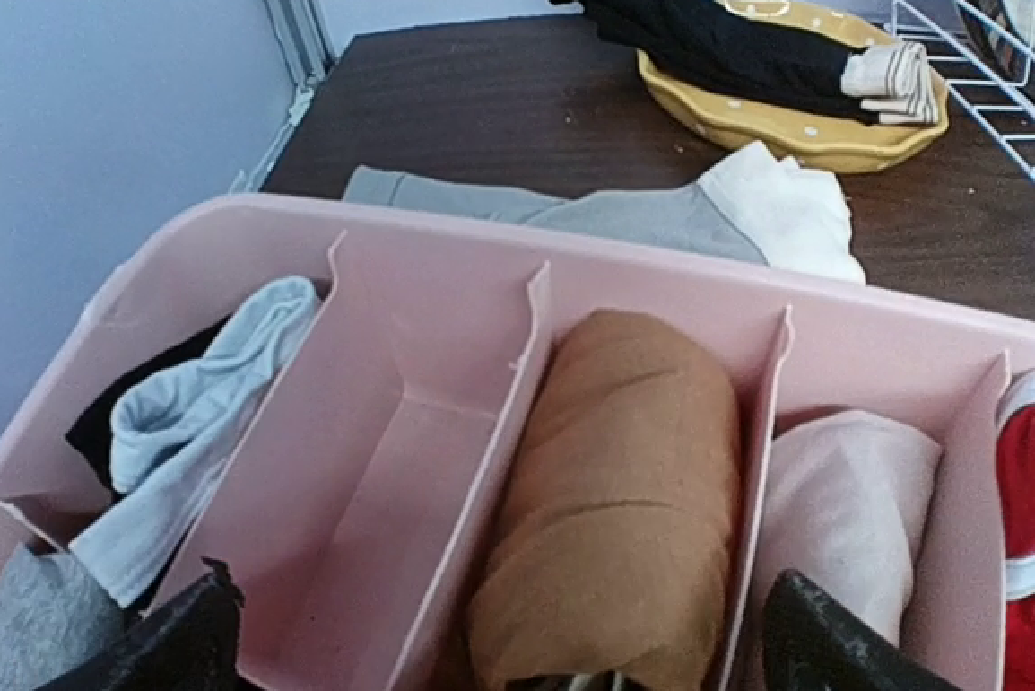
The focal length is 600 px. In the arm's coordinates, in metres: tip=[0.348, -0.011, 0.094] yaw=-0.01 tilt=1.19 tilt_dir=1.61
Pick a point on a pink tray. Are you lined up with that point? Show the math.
Pink tray: pixel (350, 512)
Spot straight below the gripper: (501, 620)
Offset right in the image ≈ -0.060 m
Offset up in the image ≈ 0.053 m
Image right, in the arm's axes = (cos(yaw), sin(yaw)) = (cos(-0.01), sin(-0.01)) = (1.000, -0.010)
Image up, in the arm's axes = (-sin(yaw), cos(yaw)) = (0.010, 1.000)
Move = offset right * image right + offset up * image up = -0.060 * (1.000, -0.010) + 0.053 * (0.010, 1.000) = (-0.059, 0.054) m
Goal = tip + move = (0.348, -0.011) + (-0.059, 0.054) = (0.289, 0.043) m
Length of the move = sqrt((-0.059)^2 + 0.054^2) = 0.080 m
Lined up (within 0.02 m)? 0.080 >= 0.02, so no
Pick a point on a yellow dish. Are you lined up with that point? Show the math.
Yellow dish: pixel (827, 144)
Spot straight below the gripper: (501, 620)
Offset right in the image ≈ 0.160 m
Offset up in the image ≈ 0.216 m
Image right, in the arm's axes = (cos(yaw), sin(yaw)) = (cos(-0.01), sin(-0.01)) = (1.000, -0.010)
Image up, in the arm's axes = (-sin(yaw), cos(yaw)) = (0.010, 1.000)
Move = offset right * image right + offset up * image up = 0.160 * (1.000, -0.010) + 0.216 * (0.010, 1.000) = (0.162, 0.214) m
Goal = tip + move = (0.348, -0.011) + (0.162, 0.214) = (0.510, 0.203) m
Length of the move = sqrt(0.162^2 + 0.214^2) = 0.268 m
Lined up (within 0.02 m)? 0.268 >= 0.02, so no
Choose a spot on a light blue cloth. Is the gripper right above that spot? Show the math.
Light blue cloth: pixel (178, 424)
Spot straight below the gripper: (501, 620)
Offset right in the image ≈ -0.079 m
Offset up in the image ≈ 0.044 m
Image right, in the arm's axes = (cos(yaw), sin(yaw)) = (cos(-0.01), sin(-0.01)) = (1.000, -0.010)
Image up, in the arm's axes = (-sin(yaw), cos(yaw)) = (0.010, 1.000)
Move = offset right * image right + offset up * image up = -0.079 * (1.000, -0.010) + 0.044 * (0.010, 1.000) = (-0.079, 0.045) m
Goal = tip + move = (0.348, -0.011) + (-0.079, 0.045) = (0.269, 0.034) m
Length of the move = sqrt((-0.079)^2 + 0.045^2) = 0.091 m
Lined up (within 0.02 m)? 0.091 >= 0.02, so no
